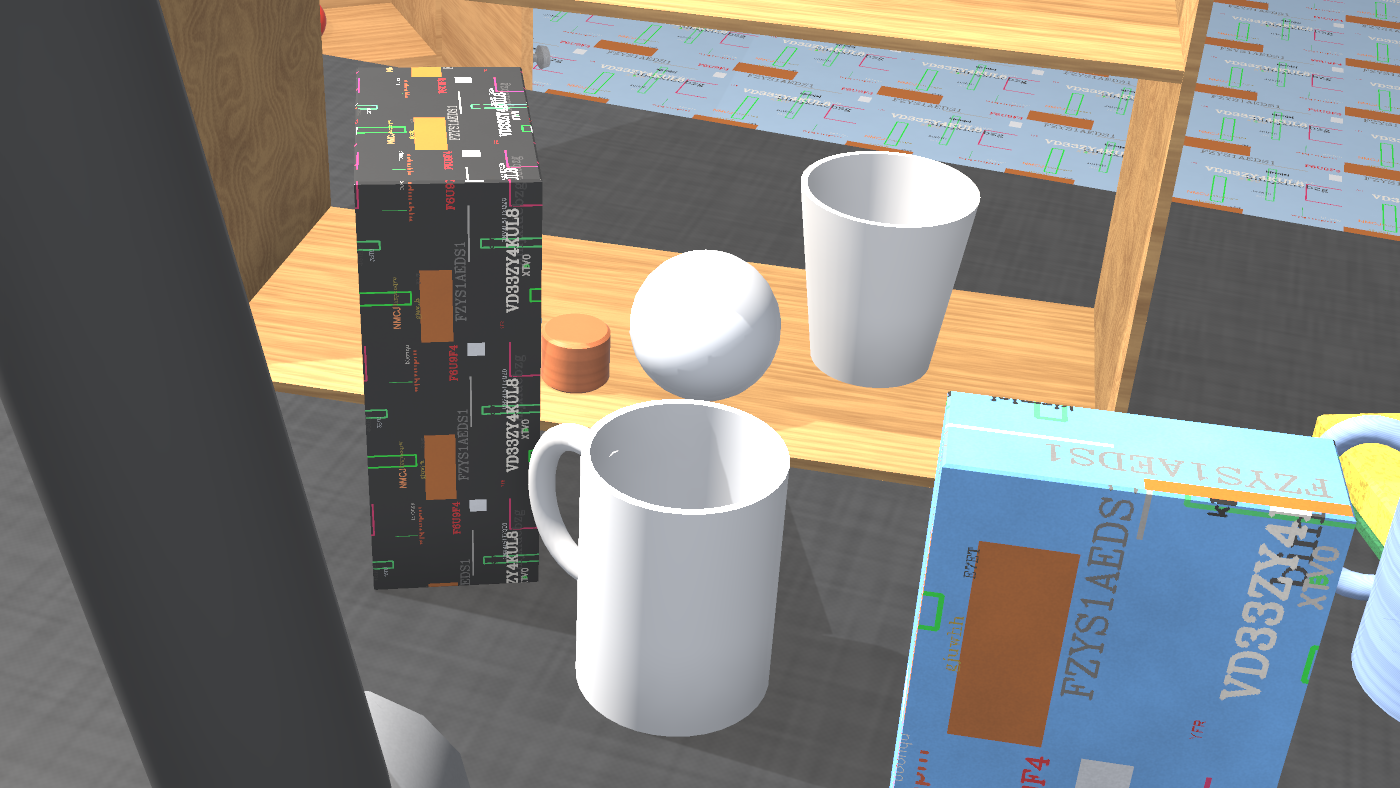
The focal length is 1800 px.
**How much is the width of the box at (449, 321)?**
approximately 6.2 cm

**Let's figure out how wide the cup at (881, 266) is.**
approximately 6.7 cm

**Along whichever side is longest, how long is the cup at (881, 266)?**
approximately 11.0 cm

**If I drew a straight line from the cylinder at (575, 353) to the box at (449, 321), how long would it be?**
approximately 16.7 cm

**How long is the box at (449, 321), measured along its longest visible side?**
approximately 19.6 cm

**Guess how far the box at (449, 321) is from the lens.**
approximately 62.8 cm

